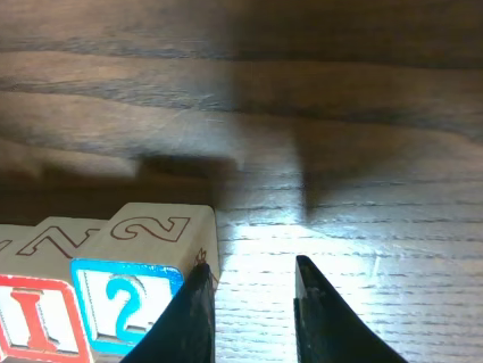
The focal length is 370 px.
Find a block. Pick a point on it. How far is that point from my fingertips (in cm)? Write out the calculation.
Where the fingertips would meet: at (239, 292), depth ≈ 9.5 cm
Block: at (132, 267), depth ≈ 8.7 cm
Ahead = object depth - fingertip depth = 8.7 - 9.5 = -0.8 cm
Right of the fingertips ≈ -2.5 cm
Down from the fingertips ≈ -0.9 cm
Distance = √(ahead² + right² + down²) = √((-0.8)² + (-2.5)² + (-0.9)²) = 2.8 cm
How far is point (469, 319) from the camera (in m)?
0.108
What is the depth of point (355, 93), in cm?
9.2
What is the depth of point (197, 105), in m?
0.101
